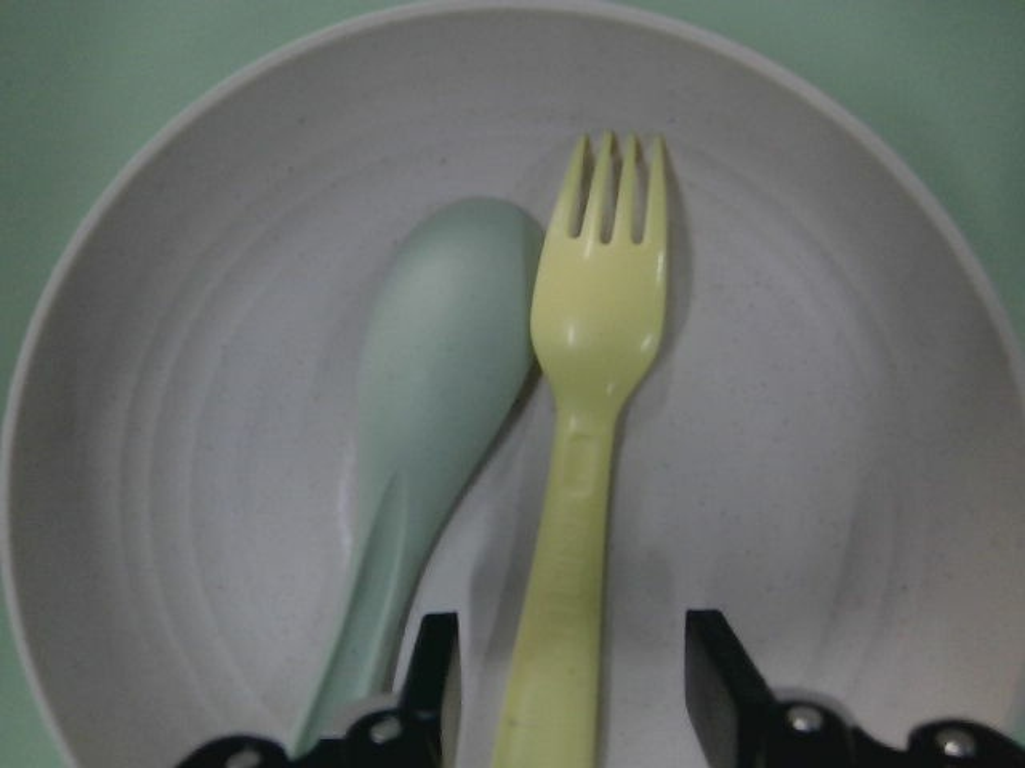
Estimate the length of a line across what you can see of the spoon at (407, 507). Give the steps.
Real size ≈ 11.0 cm
Edges: (357, 699), (488, 199)
Apparent size = √((488 - 357)² + (699 - 199)²) = 517 px
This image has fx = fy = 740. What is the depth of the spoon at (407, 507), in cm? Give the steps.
Distance = focal length × real size / apparent size = 740 × 11.0 / 517 = 15.7 cm
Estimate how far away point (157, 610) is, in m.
0.159
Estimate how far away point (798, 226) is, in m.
0.144
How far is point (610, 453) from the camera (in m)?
0.152
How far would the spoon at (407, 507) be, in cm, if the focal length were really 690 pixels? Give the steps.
Distance = focal length × real size / apparent size = 690 × 11.0 / 517 = 14.7 cm
